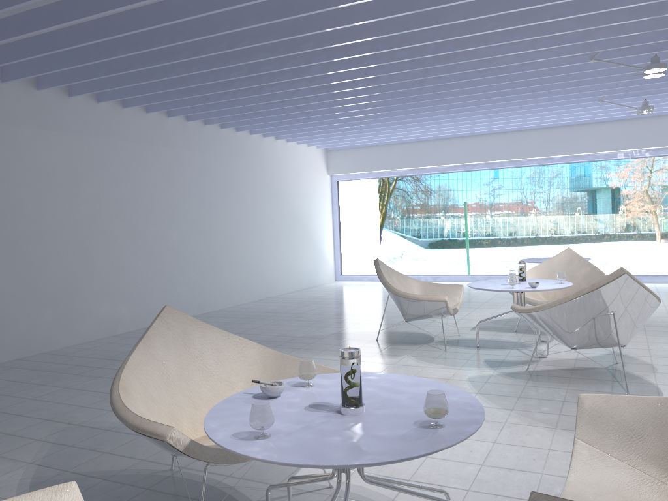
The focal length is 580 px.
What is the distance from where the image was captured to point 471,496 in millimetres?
2263

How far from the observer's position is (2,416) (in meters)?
3.53

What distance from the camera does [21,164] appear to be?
207 inches

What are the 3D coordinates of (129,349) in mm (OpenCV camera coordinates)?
(-1910, 923, 5403)

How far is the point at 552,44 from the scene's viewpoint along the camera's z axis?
15.5 feet

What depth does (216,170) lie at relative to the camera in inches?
308

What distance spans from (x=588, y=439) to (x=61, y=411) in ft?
10.1

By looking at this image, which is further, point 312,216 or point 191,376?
point 312,216

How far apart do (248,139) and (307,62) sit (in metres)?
3.73

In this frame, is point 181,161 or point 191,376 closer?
point 191,376

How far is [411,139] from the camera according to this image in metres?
10.0

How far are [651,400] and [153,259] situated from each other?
578 cm

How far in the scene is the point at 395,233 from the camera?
1215cm

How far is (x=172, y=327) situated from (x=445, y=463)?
1.35 metres

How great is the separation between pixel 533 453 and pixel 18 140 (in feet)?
16.3

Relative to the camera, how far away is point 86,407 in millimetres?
3645

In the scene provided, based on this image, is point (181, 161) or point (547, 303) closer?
point (547, 303)

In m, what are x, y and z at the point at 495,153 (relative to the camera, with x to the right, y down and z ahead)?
(2.63, -1.58, 9.42)

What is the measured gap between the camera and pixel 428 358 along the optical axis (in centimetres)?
455

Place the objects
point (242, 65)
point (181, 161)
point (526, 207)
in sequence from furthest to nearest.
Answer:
1. point (526, 207)
2. point (181, 161)
3. point (242, 65)

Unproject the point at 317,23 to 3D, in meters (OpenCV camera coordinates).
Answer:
(-0.12, -1.61, 4.10)

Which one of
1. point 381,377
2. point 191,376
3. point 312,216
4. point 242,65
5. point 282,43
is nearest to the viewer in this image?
point 381,377

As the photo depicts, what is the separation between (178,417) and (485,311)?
4.99 meters
